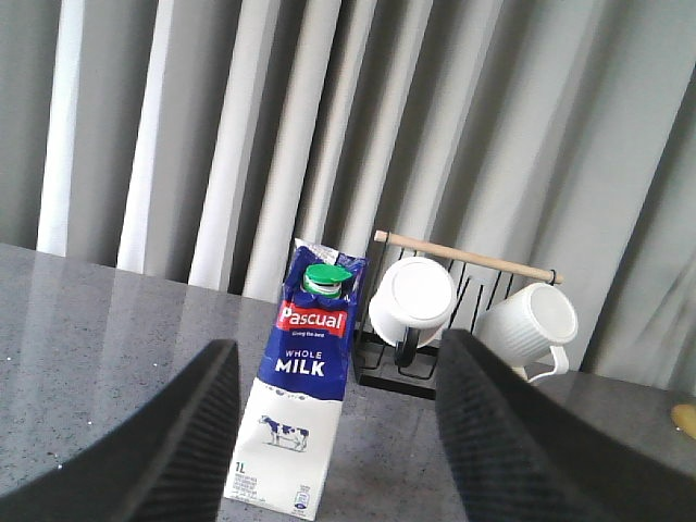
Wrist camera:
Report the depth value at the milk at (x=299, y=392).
39.0 centimetres

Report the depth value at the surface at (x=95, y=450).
7.4 centimetres

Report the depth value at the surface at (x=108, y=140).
77.0 centimetres

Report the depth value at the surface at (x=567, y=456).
7.1 centimetres

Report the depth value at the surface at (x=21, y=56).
75.0 centimetres

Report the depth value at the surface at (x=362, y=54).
74.6 centimetres

